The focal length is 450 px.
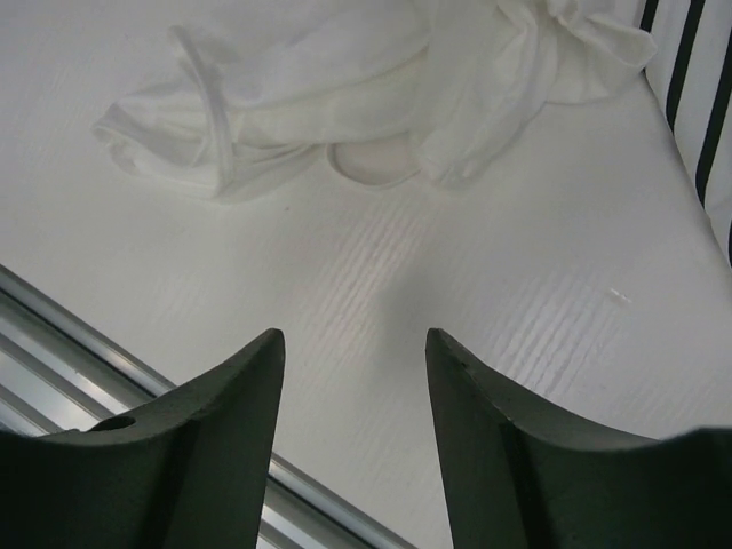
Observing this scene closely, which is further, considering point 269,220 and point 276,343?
point 269,220

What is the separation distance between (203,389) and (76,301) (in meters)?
0.237

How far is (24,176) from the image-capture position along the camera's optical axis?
11.04 inches

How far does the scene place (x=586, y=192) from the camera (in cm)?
22.3

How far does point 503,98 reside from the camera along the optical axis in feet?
0.643

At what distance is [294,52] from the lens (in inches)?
8.43

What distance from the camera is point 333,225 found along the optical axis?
0.247 metres

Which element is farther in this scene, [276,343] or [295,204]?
[295,204]

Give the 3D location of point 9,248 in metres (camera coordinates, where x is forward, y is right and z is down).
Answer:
(0.285, -0.229, -0.019)

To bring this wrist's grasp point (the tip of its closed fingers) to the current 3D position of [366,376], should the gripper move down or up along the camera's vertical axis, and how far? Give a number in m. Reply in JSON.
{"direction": "down", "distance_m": 0.034}

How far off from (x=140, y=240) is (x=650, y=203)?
280 millimetres

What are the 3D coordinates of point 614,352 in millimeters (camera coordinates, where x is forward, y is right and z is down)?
(224, 126, 38)

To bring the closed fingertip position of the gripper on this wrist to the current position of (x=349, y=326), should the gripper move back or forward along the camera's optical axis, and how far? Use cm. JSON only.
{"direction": "forward", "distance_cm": 9.9}

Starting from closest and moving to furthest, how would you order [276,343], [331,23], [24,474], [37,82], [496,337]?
[24,474], [276,343], [331,23], [496,337], [37,82]

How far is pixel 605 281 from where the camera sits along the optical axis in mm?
223

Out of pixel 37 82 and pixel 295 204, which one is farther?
pixel 37 82

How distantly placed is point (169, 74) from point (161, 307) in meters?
0.136

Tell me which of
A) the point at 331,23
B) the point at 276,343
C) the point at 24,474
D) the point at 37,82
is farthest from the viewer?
the point at 37,82

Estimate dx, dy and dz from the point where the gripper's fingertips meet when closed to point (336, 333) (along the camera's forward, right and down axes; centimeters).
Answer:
(10.0, -1.2, 1.0)

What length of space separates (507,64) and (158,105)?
0.586ft

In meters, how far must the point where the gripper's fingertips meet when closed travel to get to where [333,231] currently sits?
0.109

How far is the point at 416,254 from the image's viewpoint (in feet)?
0.785

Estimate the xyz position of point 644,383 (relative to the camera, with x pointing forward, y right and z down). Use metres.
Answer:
(0.222, 0.140, 0.053)

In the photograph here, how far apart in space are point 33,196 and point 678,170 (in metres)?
0.368

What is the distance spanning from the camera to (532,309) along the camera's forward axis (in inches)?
9.06

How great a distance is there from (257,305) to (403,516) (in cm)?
14.4

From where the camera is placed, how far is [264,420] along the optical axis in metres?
0.121
